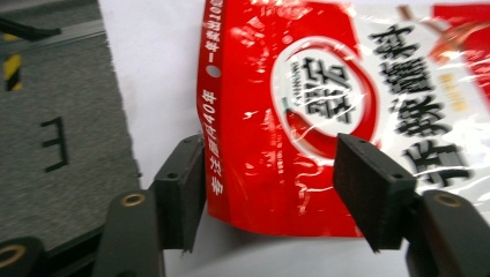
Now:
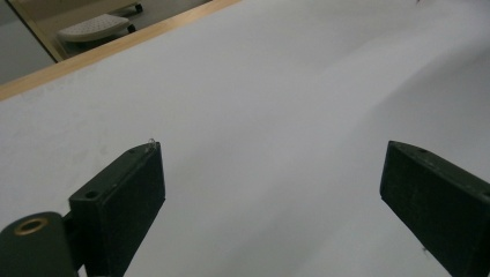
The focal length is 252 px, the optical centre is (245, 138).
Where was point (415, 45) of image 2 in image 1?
out of view
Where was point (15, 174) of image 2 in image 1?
out of view
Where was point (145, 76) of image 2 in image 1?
out of view
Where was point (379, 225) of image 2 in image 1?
out of view
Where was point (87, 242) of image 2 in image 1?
on the gripper
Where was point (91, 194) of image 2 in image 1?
on the gripper
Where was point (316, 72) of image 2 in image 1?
out of view
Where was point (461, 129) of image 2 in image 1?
out of view
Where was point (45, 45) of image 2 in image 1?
out of view
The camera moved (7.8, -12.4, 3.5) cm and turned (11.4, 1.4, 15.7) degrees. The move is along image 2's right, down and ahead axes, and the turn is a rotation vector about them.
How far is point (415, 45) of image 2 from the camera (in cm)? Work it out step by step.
Same point in image 1: out of view, so can't triangulate
Estimated depth ~ 27.9 cm
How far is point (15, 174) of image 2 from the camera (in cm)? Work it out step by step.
Same point in image 1: out of view, so can't triangulate
Estimated depth ~ 21.9 cm
